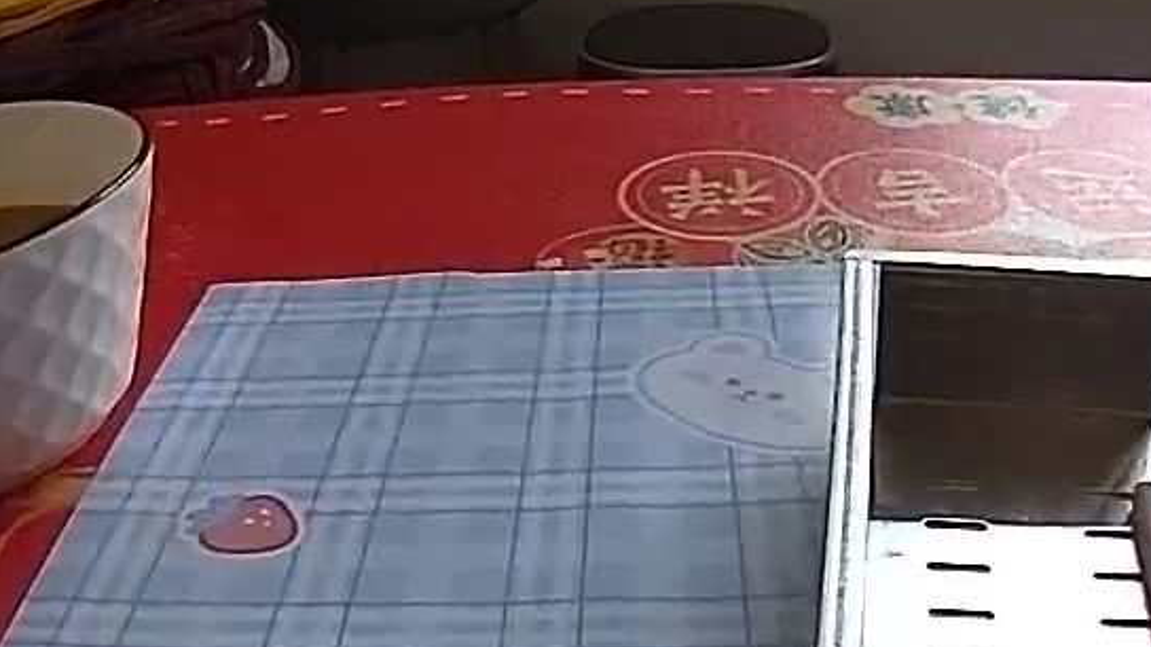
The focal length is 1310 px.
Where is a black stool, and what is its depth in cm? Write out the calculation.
Pixel: (701, 32)
Endpoints: (580, 42), (830, 37)
Size in pixels = √((830 - 580)² + (42 - 37)²) = 250 px
Actual size ≈ 22.5 cm
Depth = focal length · actual size / size in pixels = 1310 · 22.5 / 250 = 117.9 cm
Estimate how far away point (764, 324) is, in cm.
38.1
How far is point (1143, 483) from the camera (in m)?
0.30
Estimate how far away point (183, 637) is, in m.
0.27
